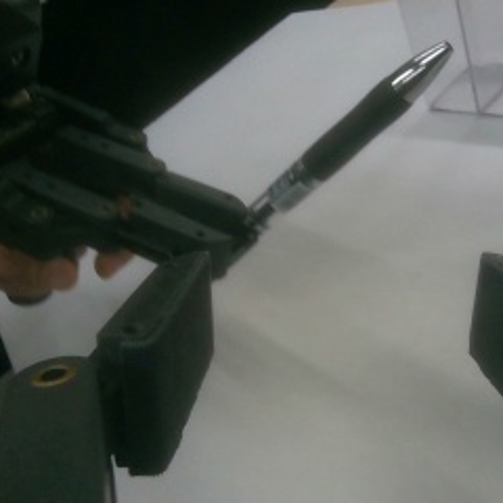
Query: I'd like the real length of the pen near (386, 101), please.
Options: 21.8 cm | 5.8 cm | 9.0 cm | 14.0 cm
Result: 9.0 cm
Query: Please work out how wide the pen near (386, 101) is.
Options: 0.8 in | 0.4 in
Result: 0.4 in
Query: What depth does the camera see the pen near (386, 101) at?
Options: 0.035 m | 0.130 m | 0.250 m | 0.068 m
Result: 0.130 m
